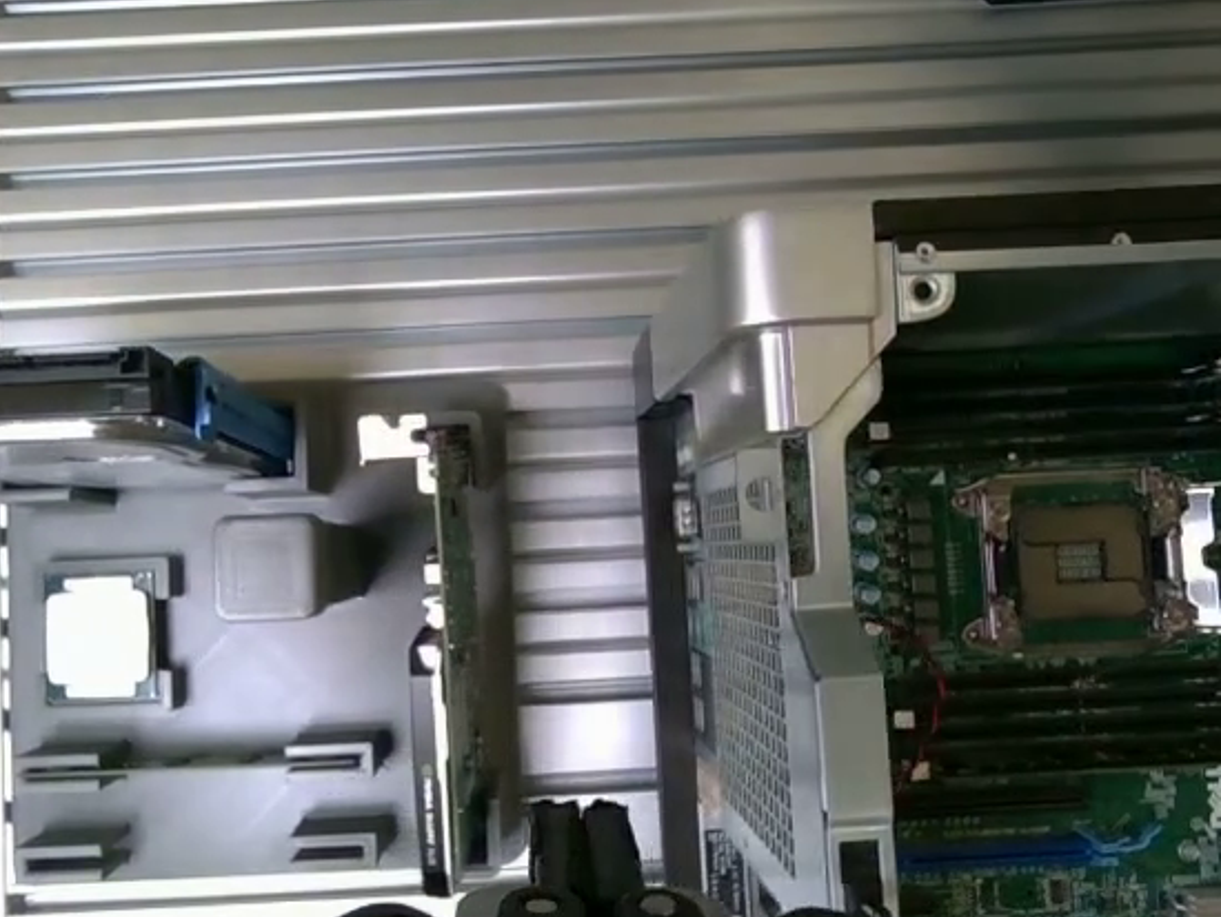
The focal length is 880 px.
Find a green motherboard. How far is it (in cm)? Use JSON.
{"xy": [1035, 553], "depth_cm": 36.2}
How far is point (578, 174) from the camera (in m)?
0.39
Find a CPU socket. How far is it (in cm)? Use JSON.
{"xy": [1084, 565], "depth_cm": 36.2}
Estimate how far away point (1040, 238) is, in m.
0.22
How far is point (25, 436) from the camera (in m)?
0.23
